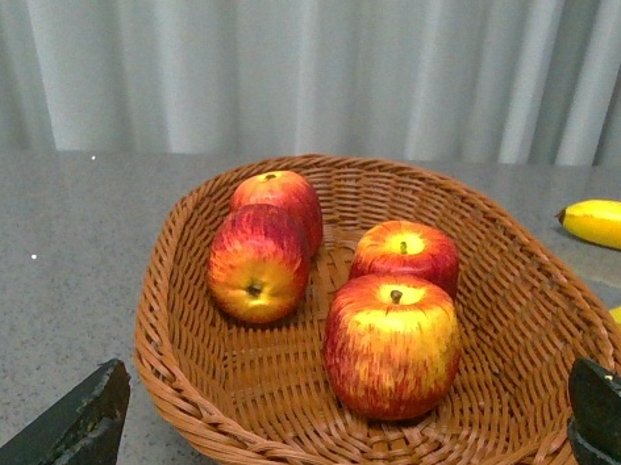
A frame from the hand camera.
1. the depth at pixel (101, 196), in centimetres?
54.1 centimetres, roughly.
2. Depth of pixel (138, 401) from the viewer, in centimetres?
I'd estimate 28.8 centimetres.
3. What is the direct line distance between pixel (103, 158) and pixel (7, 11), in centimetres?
Roughly 20.7 centimetres in a straight line.
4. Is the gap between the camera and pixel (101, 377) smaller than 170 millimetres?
yes
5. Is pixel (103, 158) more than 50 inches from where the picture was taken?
no
